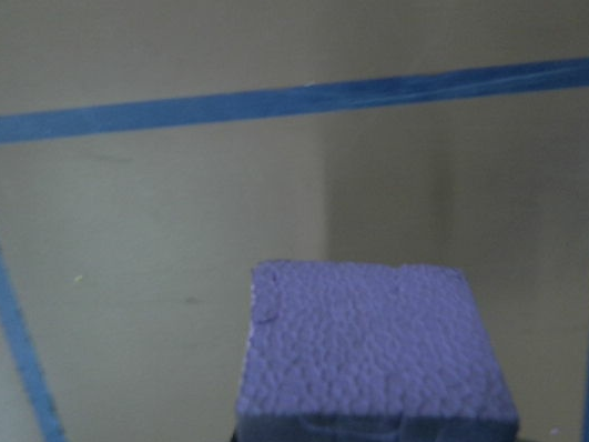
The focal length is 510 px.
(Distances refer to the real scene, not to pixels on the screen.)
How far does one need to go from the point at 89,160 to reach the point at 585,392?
234 mm

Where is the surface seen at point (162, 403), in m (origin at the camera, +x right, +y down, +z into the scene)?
(-0.060, 0.084, 0.237)

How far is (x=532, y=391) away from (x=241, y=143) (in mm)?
169

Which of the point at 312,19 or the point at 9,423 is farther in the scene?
the point at 9,423

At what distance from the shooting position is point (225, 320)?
0.221m

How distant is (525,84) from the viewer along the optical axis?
18.2cm

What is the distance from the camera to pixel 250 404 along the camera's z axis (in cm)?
10.1

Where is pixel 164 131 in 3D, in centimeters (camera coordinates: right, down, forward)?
(-4.8, -3.3, 19.4)

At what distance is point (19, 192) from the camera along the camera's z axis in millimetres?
204

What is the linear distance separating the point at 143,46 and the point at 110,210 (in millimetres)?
65

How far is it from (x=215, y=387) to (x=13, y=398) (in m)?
0.093

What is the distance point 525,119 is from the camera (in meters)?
0.186

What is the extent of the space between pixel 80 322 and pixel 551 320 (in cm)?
20.2

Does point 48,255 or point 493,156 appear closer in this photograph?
point 493,156

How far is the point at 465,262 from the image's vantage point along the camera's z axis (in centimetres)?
20.7

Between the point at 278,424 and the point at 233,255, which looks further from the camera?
the point at 233,255

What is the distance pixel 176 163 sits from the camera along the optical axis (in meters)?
0.198

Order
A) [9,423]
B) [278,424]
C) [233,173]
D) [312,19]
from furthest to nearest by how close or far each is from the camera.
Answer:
[9,423] → [233,173] → [312,19] → [278,424]

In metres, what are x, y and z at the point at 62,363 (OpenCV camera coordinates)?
(-0.103, 0.063, 0.232)

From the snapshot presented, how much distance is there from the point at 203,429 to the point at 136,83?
0.157 meters

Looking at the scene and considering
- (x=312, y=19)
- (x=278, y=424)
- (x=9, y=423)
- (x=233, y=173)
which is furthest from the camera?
(x=9, y=423)

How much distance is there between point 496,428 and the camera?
0.098m

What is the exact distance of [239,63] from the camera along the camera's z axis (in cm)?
18.4
